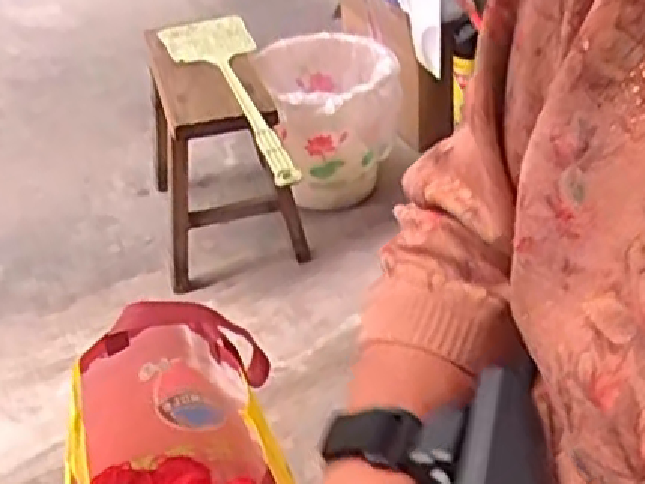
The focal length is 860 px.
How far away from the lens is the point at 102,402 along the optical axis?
0.841m

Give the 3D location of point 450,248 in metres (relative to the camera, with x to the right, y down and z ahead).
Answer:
(0.058, 0.003, 0.388)

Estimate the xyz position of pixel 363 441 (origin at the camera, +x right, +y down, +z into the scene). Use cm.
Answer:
(1.6, 8.0, 34.3)

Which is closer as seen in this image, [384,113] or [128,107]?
[384,113]

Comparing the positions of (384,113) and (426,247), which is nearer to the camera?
(426,247)

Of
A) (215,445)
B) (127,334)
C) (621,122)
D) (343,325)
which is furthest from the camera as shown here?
(343,325)

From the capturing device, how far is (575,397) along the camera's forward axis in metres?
0.272

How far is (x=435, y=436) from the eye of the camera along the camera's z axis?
332 millimetres

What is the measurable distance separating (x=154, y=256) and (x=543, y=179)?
3.576ft

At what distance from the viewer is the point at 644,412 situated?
248mm

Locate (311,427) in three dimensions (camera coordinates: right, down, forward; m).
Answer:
(-0.013, 0.234, 1.084)

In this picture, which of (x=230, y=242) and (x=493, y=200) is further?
(x=230, y=242)

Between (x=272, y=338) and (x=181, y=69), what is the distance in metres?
0.384

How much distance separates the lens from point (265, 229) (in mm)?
1300

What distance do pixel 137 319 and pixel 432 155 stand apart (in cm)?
42.9

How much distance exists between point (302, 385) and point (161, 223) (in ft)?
1.340

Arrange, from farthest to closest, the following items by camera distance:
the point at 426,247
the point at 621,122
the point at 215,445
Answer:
the point at 215,445 > the point at 426,247 > the point at 621,122

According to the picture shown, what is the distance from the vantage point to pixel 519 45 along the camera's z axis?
0.333m

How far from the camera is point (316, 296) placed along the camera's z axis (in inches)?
47.65

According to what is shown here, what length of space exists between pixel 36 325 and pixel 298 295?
1.201 feet

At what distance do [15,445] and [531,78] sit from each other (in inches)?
36.05

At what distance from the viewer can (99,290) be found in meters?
1.260

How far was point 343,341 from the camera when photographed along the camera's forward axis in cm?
115.8
